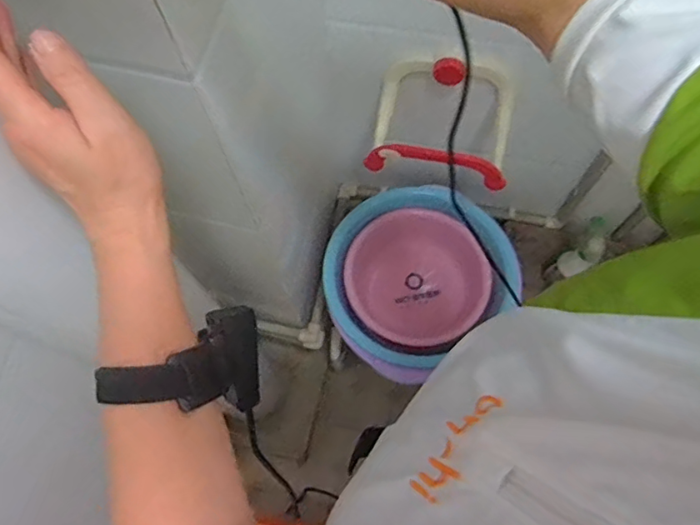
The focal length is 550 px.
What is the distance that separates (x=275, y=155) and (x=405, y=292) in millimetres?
409

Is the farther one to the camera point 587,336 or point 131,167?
point 131,167

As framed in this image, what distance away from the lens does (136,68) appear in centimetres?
45.5

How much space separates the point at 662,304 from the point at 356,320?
2.820ft

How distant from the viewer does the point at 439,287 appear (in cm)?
119.7

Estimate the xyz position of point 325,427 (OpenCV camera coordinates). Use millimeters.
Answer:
(-66, 446, 1479)

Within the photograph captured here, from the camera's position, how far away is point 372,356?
105.2cm

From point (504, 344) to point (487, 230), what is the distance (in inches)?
31.49

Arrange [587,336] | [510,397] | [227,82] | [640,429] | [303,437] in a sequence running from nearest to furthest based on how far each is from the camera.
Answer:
1. [640,429]
2. [587,336]
3. [510,397]
4. [227,82]
5. [303,437]

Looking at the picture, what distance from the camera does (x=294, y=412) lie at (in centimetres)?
147.2

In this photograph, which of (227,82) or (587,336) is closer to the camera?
(587,336)

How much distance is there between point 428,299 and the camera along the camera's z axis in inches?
47.07

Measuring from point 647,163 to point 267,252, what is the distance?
35.77 inches

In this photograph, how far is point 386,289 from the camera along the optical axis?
3.920ft

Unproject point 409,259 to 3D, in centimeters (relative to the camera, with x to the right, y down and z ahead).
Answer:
(13.0, -0.6, 119.8)

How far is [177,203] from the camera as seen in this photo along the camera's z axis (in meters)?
0.983

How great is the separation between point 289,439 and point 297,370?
0.593 ft

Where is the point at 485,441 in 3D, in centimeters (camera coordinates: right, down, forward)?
(7.3, 9.6, 29.5)

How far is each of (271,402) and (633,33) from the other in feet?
4.404

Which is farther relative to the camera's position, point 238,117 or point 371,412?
point 371,412

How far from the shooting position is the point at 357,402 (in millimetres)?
1492

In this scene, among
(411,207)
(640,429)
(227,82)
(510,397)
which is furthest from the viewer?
(411,207)

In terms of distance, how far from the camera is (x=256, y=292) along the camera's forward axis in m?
1.123
